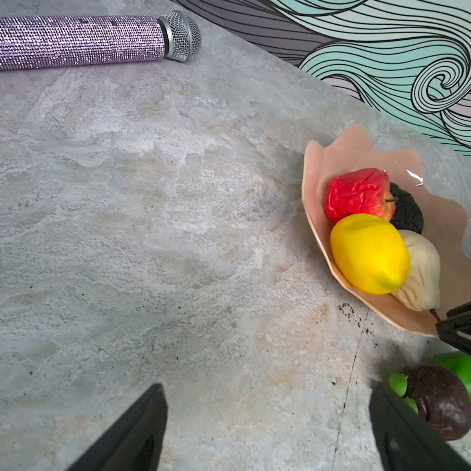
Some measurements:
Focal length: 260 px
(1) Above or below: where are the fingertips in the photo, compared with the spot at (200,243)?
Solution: below
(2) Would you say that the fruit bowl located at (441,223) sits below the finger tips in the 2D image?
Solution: no
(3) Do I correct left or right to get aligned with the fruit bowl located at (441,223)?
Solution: right
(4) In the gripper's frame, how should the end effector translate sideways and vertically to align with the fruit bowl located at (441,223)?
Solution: 236 millimeters right / 49 millimeters down
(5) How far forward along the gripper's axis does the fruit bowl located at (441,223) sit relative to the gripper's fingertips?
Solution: ~263 millimeters
